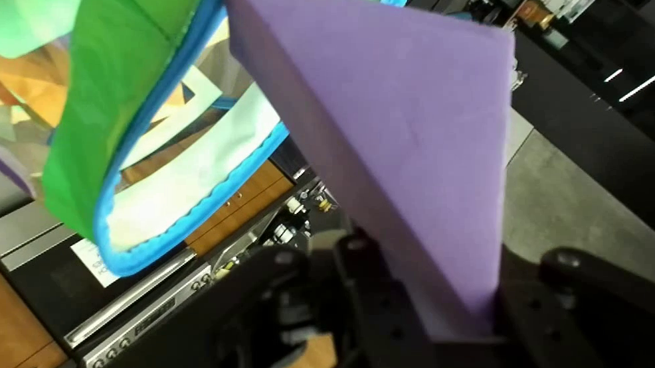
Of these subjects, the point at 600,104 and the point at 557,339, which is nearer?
the point at 557,339

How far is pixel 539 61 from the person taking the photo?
6.045m

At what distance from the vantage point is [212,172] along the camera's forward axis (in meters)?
0.353

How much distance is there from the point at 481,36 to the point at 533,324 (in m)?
0.066

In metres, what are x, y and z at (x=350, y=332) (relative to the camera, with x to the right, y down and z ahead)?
(0.004, 0.029, 0.095)

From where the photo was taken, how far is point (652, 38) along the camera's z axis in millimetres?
5407

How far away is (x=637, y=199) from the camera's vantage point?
591.2 centimetres

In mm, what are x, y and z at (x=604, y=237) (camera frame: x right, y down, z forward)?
(3055, 591, 5550)

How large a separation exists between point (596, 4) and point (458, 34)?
653.5 centimetres

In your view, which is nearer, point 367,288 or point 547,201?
point 367,288

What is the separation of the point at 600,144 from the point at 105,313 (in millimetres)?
5752

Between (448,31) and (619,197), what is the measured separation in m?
6.851

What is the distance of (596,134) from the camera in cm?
592.9

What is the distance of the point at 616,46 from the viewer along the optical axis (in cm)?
562.9

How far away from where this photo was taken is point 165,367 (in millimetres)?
84

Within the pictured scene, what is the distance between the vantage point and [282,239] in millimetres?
3317

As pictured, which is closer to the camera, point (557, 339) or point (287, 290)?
point (557, 339)

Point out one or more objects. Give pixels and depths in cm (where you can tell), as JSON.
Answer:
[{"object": "bag", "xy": [138, 63]}, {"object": "purple block", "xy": [404, 111], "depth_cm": 11.6}]
